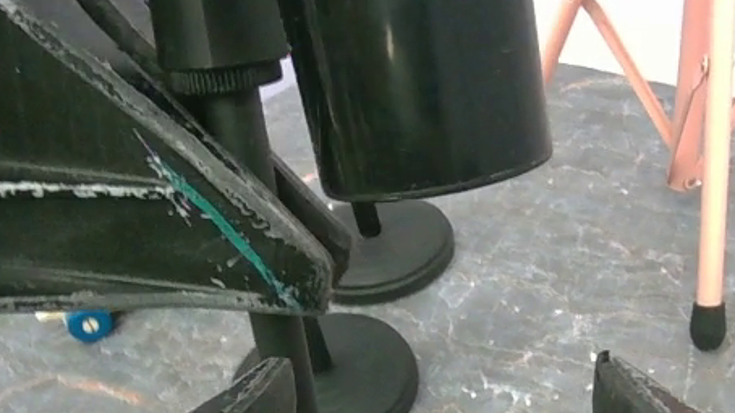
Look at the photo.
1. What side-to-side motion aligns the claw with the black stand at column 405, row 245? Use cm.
About 3.0 centimetres left.
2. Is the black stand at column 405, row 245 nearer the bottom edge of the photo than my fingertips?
No.
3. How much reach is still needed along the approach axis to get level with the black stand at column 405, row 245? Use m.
Approximately 0.249 metres.
